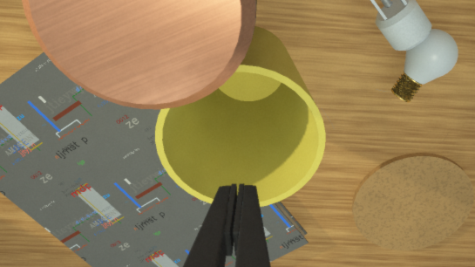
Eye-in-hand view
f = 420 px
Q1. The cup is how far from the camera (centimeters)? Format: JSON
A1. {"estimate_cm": 24.0}

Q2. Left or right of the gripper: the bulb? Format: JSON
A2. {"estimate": "right"}

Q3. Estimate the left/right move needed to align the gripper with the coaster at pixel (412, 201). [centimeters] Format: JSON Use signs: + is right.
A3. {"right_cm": 11.0}

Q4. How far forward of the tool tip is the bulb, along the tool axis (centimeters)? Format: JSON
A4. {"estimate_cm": 10.4}

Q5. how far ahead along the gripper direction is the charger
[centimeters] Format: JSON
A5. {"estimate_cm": 10.4}

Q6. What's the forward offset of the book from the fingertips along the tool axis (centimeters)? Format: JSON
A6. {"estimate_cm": 11.7}

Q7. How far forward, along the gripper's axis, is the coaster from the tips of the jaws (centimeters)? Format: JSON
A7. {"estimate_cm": 13.0}

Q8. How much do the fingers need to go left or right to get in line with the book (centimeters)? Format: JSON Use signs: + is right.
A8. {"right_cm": -10.9}

